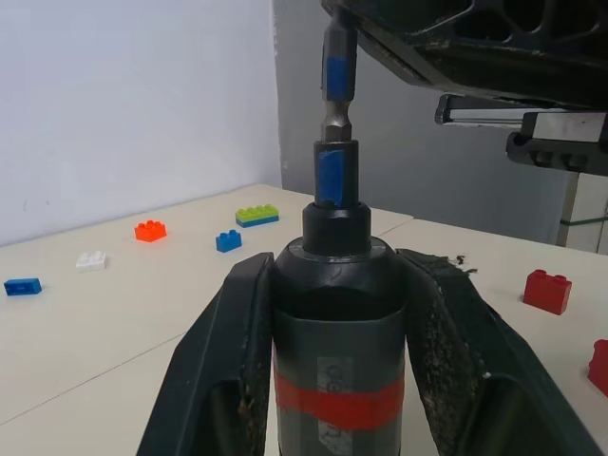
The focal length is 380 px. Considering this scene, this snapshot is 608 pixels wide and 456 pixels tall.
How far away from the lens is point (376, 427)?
0.087 m

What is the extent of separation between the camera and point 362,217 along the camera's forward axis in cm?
8.4

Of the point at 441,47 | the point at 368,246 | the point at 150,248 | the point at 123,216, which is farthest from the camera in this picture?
the point at 123,216

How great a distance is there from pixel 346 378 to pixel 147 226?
516mm

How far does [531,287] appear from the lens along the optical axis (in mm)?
335

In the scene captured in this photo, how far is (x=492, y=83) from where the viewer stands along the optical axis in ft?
0.239

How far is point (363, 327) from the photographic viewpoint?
80mm

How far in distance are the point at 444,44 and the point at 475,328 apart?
1.97 inches

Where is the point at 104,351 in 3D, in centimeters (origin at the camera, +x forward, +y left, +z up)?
(30.0, 16.2, -9.9)

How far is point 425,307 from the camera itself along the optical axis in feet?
0.256

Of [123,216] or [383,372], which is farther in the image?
[123,216]

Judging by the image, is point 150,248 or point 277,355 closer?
point 277,355

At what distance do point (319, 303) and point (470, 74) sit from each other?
0.054 metres

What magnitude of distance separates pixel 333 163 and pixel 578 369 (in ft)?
0.945

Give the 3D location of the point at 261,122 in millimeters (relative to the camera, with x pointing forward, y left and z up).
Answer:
(832, 95, 240)

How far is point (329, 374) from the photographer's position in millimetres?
83

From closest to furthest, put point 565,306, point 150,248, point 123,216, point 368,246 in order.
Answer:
point 368,246
point 565,306
point 150,248
point 123,216

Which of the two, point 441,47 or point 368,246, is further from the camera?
point 368,246

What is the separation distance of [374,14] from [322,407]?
0.082 m

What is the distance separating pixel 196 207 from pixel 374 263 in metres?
0.655

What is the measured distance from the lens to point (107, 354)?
0.296 meters

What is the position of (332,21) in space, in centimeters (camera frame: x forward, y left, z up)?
(7.3, -0.6, 4.1)

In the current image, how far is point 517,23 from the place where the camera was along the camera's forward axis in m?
0.067
